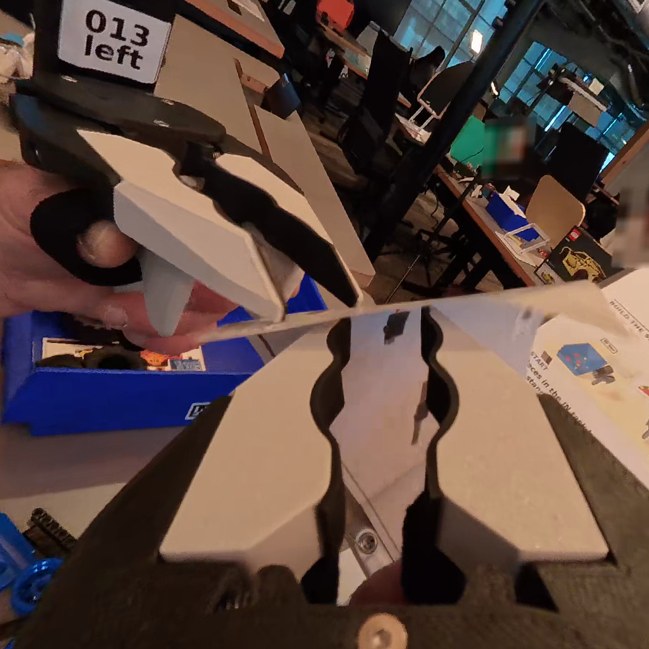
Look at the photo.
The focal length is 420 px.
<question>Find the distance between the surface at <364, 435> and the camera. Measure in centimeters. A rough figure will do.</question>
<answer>21 centimeters, roughly.</answer>
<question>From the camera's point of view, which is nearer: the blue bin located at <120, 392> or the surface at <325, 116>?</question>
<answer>It's the blue bin located at <120, 392>.</answer>
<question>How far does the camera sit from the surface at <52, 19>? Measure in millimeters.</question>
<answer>It's roughly 187 millimeters from the lens.</answer>
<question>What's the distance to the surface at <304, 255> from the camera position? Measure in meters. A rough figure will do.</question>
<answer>The surface at <304, 255> sits about 0.16 meters away.</answer>
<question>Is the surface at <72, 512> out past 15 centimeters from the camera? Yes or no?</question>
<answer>Yes.</answer>
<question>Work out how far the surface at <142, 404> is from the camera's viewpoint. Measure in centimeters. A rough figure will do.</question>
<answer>The depth is 38 centimeters.</answer>
